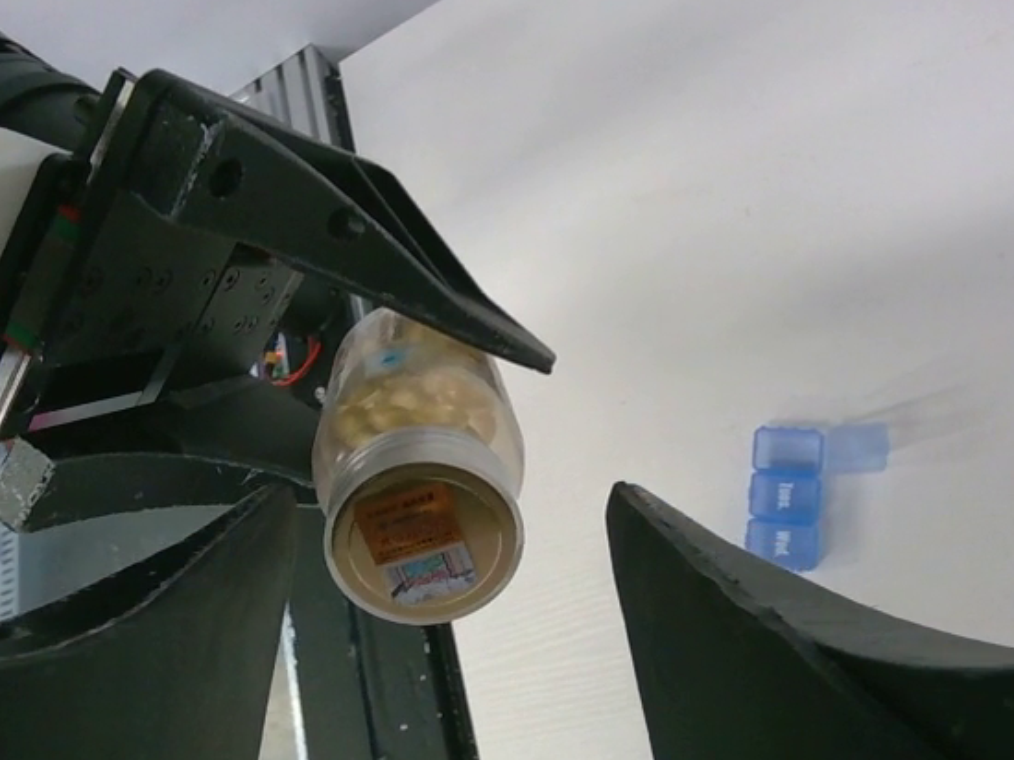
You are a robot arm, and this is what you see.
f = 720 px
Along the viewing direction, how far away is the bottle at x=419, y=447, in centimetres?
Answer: 14.2 cm.
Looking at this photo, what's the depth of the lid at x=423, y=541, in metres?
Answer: 0.145 m.
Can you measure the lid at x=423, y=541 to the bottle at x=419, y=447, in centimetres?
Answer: 1.9 cm.
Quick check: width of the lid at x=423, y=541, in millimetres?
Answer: 39 mm.
